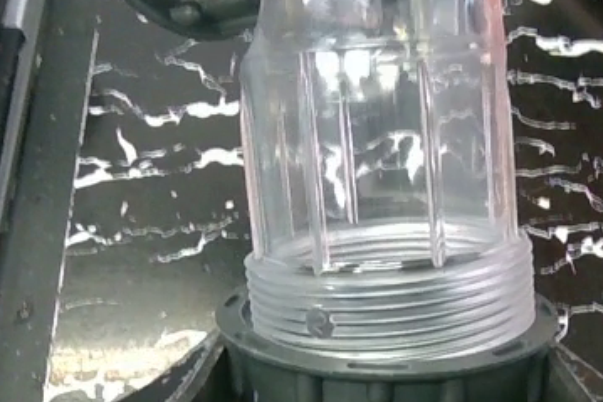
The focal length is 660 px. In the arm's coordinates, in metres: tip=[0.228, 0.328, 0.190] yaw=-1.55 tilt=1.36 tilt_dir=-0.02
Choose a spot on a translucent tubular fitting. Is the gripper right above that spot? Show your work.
Translucent tubular fitting: pixel (390, 258)
Where the gripper would land: (391, 343)
Error right in the image ≈ -0.005 m
Error up in the image ≈ 0.000 m
Image right, in the arm's axes = (cos(yaw), sin(yaw)) = (cos(-1.55), sin(-1.55)) = (0.021, -1.000)
Image up, in the arm's axes = (-sin(yaw), cos(yaw)) = (1.000, 0.021)
Move = error right × image right + error up × image up = -0.005 × (0.021, -1.000) + 0.000 × (1.000, 0.021) = (0.000, 0.005) m
Goal = tip + move = (0.228, 0.328) + (0.000, 0.005) = (0.228, 0.333) m
Length of the move = √(0.000² + 0.005²) = 0.005 m
Lined up (within 0.02 m)? 0.005 < 0.02, so yes
